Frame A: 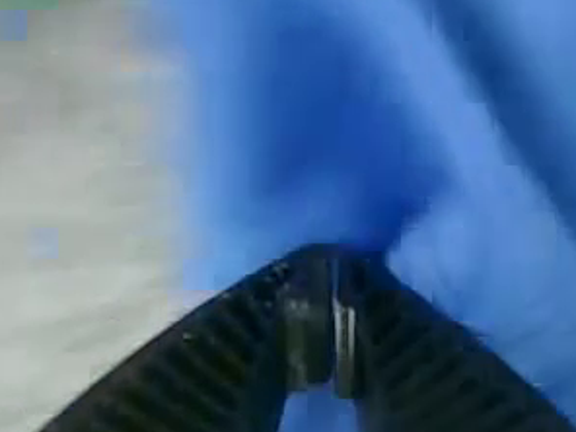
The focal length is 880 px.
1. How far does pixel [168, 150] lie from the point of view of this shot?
14.7cm.
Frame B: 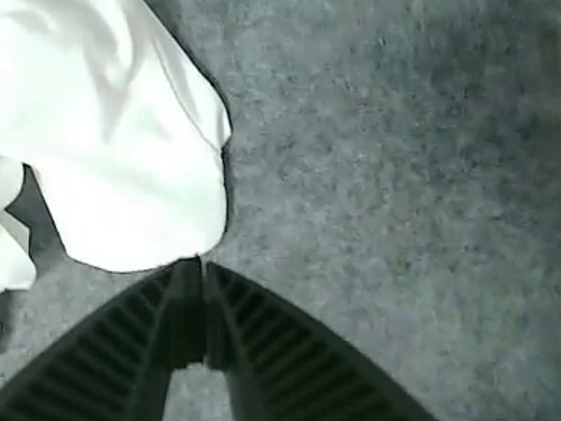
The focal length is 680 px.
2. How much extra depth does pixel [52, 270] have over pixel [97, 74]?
4.7cm.
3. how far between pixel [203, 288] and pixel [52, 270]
17.4cm.
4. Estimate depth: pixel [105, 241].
26.8cm.
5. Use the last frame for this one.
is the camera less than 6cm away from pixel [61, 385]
Nope.
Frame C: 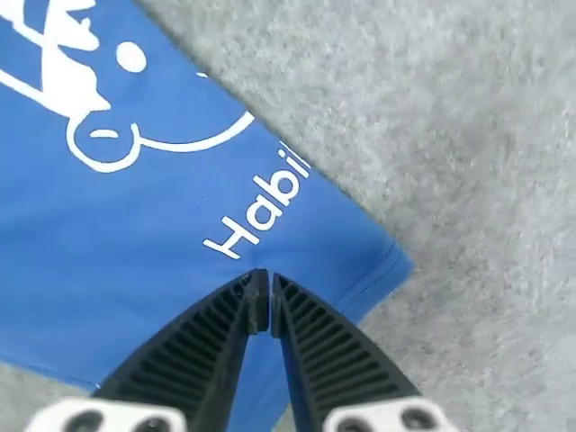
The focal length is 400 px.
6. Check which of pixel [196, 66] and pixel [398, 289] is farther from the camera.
Pixel [398, 289].
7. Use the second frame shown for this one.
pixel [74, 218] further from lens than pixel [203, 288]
Yep.
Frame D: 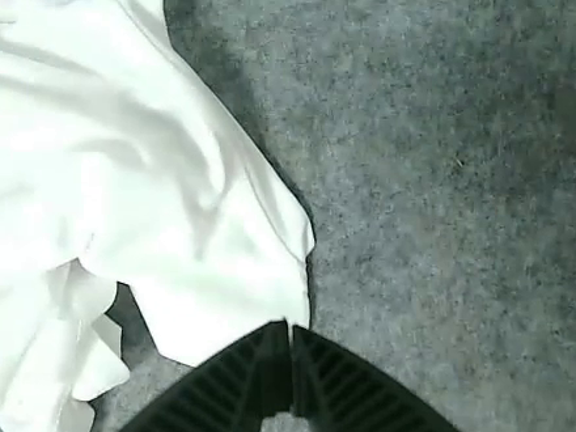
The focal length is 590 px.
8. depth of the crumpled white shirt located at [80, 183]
20.3cm.
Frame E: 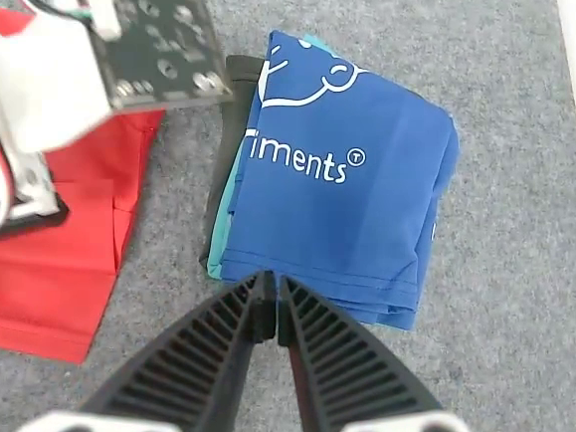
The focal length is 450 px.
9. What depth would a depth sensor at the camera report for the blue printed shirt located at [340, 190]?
28.8cm.
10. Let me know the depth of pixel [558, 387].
39.2cm.
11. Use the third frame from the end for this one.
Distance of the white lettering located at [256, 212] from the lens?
19.6cm.
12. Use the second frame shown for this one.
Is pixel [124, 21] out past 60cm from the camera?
Nope.
